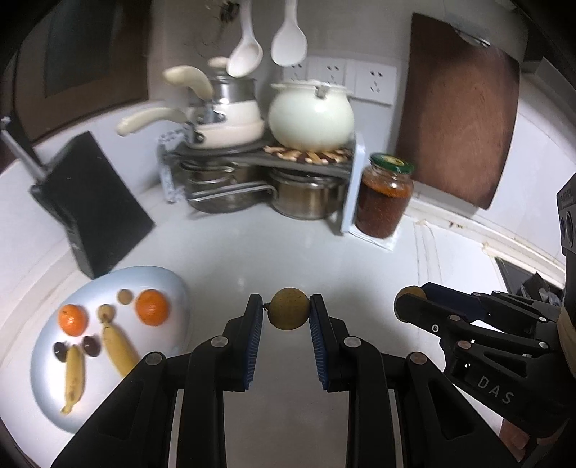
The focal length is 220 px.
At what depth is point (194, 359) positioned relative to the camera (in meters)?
0.065

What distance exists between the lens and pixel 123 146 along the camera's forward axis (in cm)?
33.9

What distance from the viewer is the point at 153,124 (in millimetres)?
385

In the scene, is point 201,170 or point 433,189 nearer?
point 201,170

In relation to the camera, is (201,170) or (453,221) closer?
(201,170)

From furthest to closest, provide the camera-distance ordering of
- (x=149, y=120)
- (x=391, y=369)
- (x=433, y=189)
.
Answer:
1. (x=433, y=189)
2. (x=149, y=120)
3. (x=391, y=369)

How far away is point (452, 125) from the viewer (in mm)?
301

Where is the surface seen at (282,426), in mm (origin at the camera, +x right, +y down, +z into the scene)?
(-3, 175, 161)

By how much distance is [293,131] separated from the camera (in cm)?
33.7

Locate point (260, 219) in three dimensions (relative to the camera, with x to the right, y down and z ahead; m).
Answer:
(-0.049, -0.050, 0.434)

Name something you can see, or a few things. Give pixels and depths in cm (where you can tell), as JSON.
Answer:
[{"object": "brown cutting board", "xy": [461, 108]}, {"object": "pale blue plate", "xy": [166, 284], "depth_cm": 26.9}, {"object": "longan", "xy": [289, 309], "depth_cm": 11.0}, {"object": "black knife block", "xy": [90, 212]}, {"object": "white kettle", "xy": [311, 115], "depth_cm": 31.1}, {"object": "green lid", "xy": [391, 162], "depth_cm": 32.0}]

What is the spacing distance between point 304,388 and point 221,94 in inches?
17.90

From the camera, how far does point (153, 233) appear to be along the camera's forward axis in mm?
385

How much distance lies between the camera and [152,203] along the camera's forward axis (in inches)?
18.01

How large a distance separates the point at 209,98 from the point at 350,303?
39.2 cm

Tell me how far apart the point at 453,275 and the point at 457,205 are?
0.206m

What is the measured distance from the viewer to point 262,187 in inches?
15.78

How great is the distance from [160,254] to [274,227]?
0.216m
